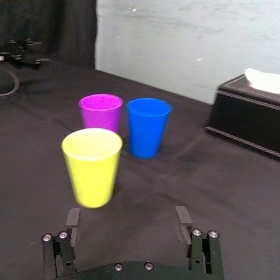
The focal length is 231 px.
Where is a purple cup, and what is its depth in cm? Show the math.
Position in the image: (100, 112)
Opposite edges: (80, 108), (120, 114)
Size in pixels = √((120 − 80)² + (114 − 108)²) = 40 px
Actual size ≈ 6.2 cm
Distance from the camera = focal length × actual size / size in pixels = 231 × 6.2 / 40 = 35.8 cm
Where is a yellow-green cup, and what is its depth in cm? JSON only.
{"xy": [92, 167], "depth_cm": 23.6}
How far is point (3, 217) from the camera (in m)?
0.27
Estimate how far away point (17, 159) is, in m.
0.36
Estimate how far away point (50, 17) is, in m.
0.95
